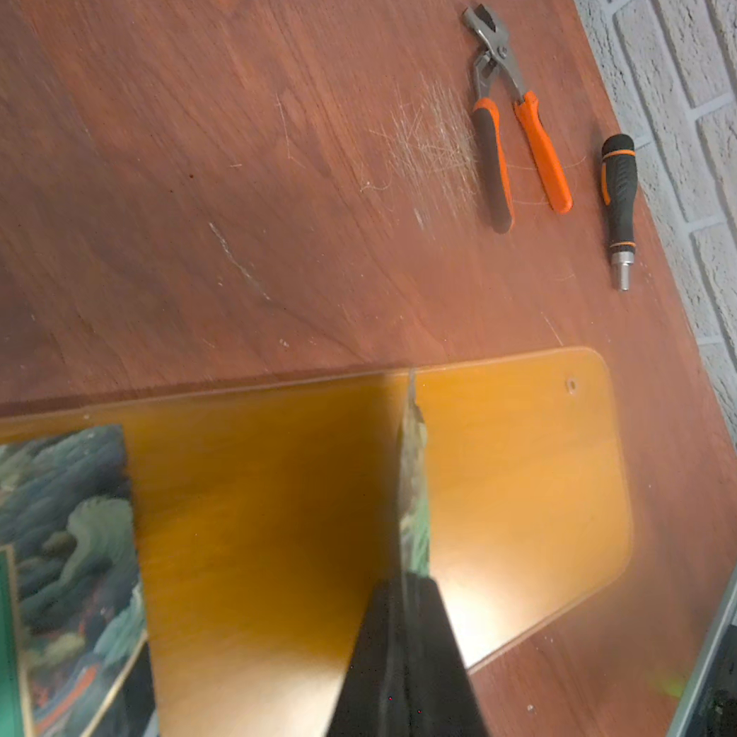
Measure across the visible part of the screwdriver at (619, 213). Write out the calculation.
Real span ≈ 15.3 cm
Opposite edges: (619, 134), (619, 289)
Apparent span = 289 - 134 = 155 px
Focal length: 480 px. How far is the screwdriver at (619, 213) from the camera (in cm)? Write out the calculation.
Distance = focal length * real span / apparent span = 480 * 15.3 / 155 = 47.4 cm
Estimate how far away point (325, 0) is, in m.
0.34
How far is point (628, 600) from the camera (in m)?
0.45
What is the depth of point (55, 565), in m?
0.10
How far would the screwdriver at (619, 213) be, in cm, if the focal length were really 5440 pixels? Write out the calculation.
Distance = focal length * real span / apparent span = 5440 * 15.3 / 155 = 537.0 cm
